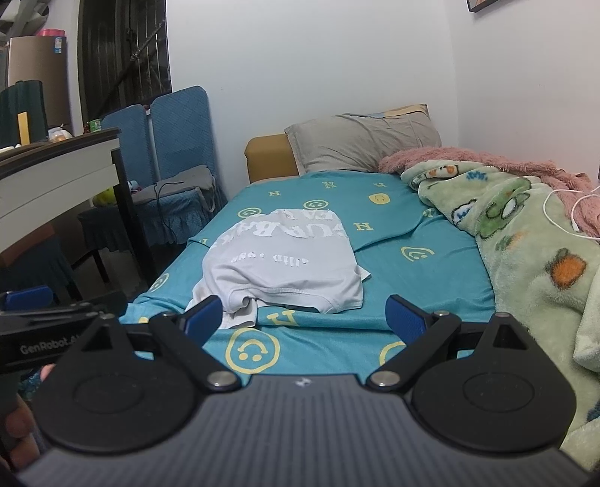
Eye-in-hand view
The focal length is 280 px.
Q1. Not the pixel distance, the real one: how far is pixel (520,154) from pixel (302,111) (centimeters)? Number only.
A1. 101.6

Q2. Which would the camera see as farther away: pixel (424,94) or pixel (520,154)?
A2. pixel (424,94)

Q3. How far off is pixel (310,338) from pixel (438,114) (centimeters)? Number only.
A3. 134.3

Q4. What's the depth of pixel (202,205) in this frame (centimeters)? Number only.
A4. 119.3

